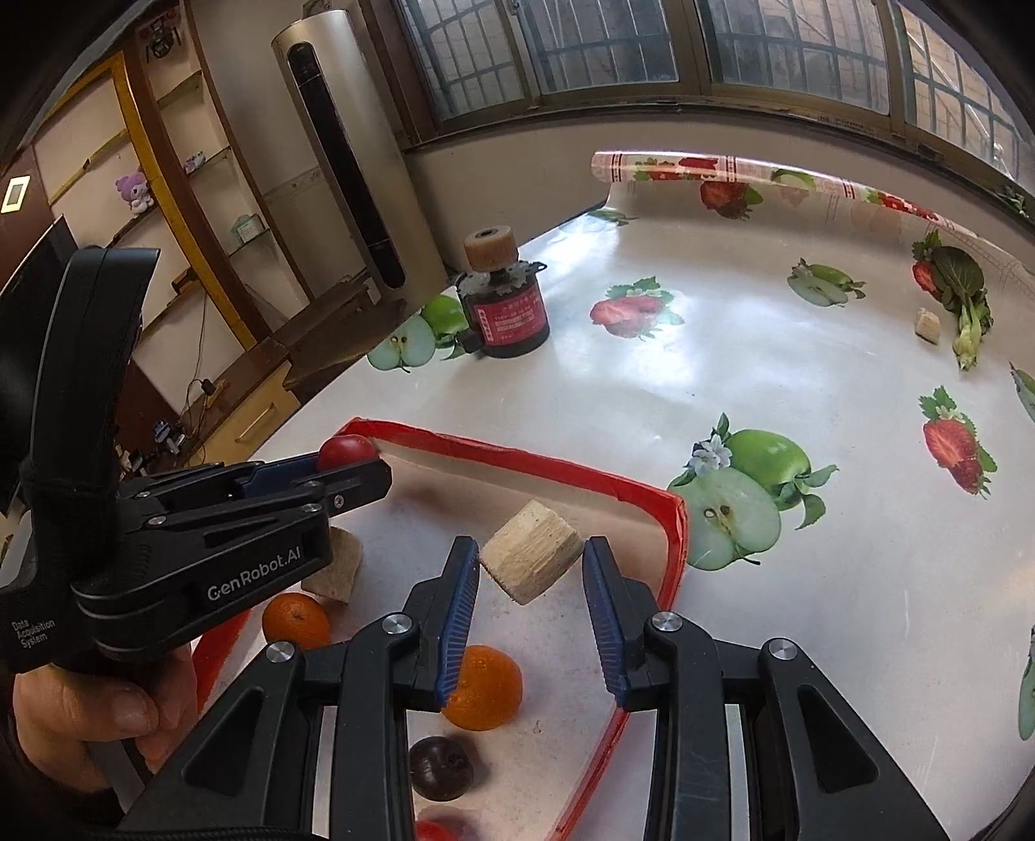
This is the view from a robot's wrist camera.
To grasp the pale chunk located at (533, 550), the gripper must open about 1.1 inches.
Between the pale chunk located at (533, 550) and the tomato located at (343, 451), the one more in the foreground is the pale chunk.
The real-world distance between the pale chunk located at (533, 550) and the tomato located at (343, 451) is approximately 4.5 inches.
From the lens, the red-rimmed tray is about 8.6 inches away.
